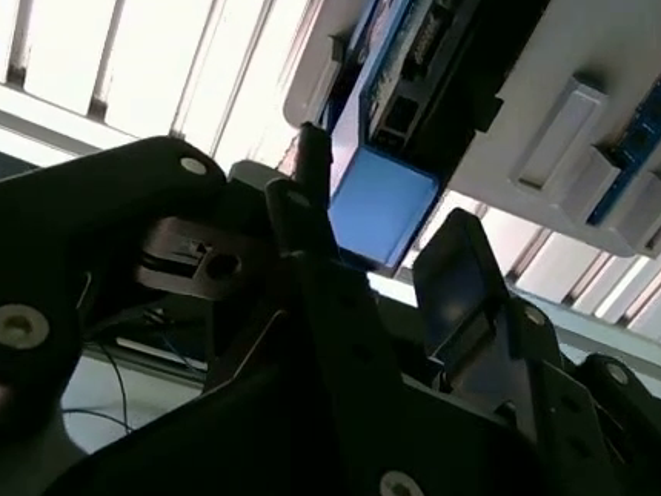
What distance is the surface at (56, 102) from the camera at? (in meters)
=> 0.295 meters
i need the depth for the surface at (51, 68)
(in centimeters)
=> 28.6 centimeters
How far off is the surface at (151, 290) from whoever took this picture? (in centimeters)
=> 10.0 centimeters
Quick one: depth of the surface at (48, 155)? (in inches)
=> 12.1 inches
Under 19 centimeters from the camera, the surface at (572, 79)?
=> no
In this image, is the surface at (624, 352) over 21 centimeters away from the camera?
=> yes
